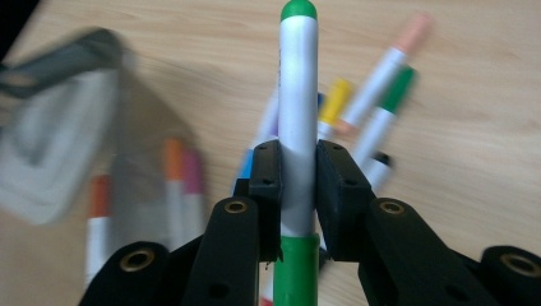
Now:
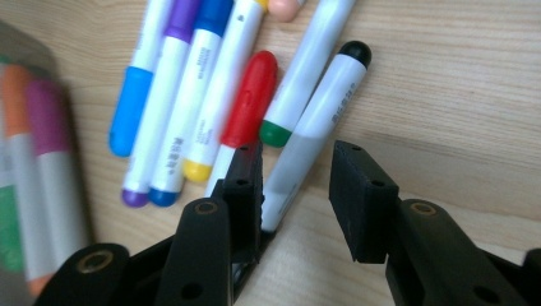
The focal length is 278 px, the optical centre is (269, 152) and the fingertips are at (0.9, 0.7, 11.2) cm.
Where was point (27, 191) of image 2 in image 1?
[178, 219]
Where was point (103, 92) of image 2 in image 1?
[227, 160]
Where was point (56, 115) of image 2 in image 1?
[192, 169]
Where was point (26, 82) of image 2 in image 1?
[181, 149]
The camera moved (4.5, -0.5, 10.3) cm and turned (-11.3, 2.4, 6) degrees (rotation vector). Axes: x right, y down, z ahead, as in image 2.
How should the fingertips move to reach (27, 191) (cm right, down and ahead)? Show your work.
In image 1: (178, 219)
Lens distortion: small
Without the rotation = (178, 219) rotated by (11.3, -2.4, -6) degrees = (173, 173)
Shift in x = 173 - 27 = 146 px
Pixels from centre = 173 - 269 = -96 px
Depth = (focal length * move right - pixels from centre * move ahead) / shift = (278 * 4.5 - (-96) * 10.3) / 146 = (1251 - (-988.8)) / 146 = 2239.8 / 146 = 15.3 cm
Right of the camera ~ -13.5 cm
Down from the camera ~ 2.2 cm
Offset = (right, down, depth) - fingertips = (-13.5, 2.2, 15.3) - (0.9, 0.7, 11.2) = (-14.4, 1.5, 4.1) cm
Between the fingers? no
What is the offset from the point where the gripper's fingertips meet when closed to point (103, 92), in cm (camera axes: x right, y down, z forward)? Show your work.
In image 1: (227, 160)
Lens distortion: small
Without the rotation = (227, 160) rotated by (11.3, -2.4, -6) degrees = (213, 110)
Shift in x = 213 - 103 = 110 px
Pixels from centre = 213 - 269 = -56 px
Depth = (focal length * move right - pixels from centre * move ahead) / shift = (278 * 4.5 - (-56) * 10.3) / 110 = (1251 - (-576.8)) / 110 = 1827.8 / 110 = 16.6 cm
Right of the camera = (x - centre x) * depth / focal length = (103 - 269) * 16.6 / 278 = -9.9 cm
Down from the camera = (y - centre y) * depth / focal length = (92 - 152) * 16.6 / 278 = -3.6 cm
Offset = (right, down, depth) - fingertips = (-9.9, -3.6, 16.6) - (0.9, 0.7, 11.2) = (-10.8, -4.3, 5.4) cm
Between the fingers? no
